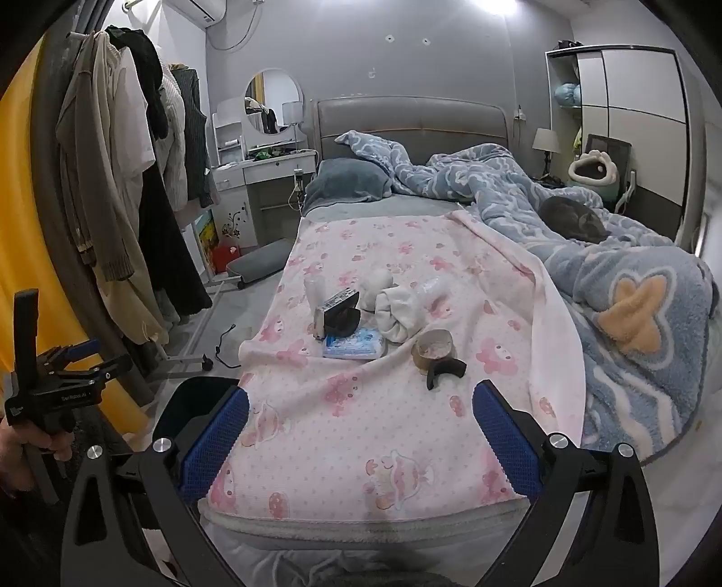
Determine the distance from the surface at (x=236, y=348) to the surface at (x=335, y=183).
Around 846 millimetres.
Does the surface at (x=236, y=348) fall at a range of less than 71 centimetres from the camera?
No.
